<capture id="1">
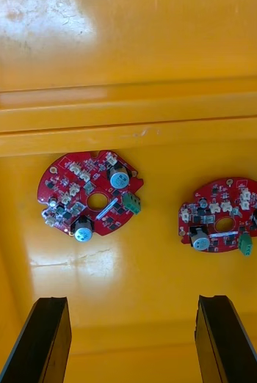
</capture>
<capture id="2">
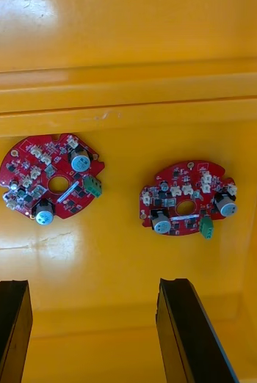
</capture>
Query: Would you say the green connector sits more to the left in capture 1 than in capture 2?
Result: no
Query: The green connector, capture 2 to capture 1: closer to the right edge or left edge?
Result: right edge
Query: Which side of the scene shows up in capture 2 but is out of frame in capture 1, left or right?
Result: right
